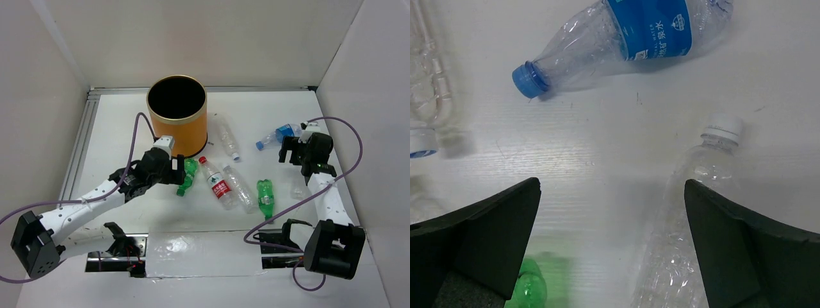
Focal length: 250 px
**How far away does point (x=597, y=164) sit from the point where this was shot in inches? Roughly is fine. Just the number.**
10

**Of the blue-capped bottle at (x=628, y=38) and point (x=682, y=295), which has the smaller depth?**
blue-capped bottle at (x=628, y=38)

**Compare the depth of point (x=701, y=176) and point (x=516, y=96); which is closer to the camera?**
point (x=701, y=176)

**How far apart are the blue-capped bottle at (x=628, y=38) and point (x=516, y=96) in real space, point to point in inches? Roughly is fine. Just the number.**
6

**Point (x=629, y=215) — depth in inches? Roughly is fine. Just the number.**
10

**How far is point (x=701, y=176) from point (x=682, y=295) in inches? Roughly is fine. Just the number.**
5

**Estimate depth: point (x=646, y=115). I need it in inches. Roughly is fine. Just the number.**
10

